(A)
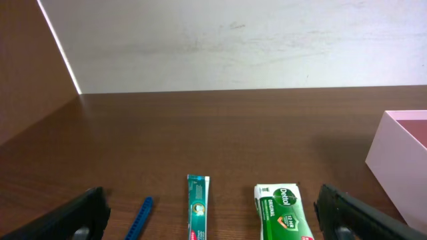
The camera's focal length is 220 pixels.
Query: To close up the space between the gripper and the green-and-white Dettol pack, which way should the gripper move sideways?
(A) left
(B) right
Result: B
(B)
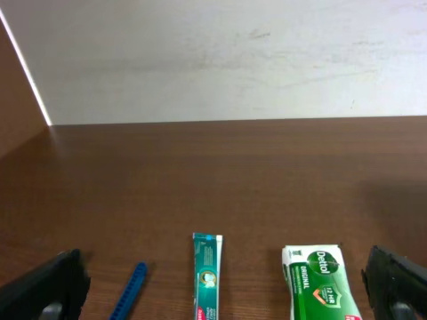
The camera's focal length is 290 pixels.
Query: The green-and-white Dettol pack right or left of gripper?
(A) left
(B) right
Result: B
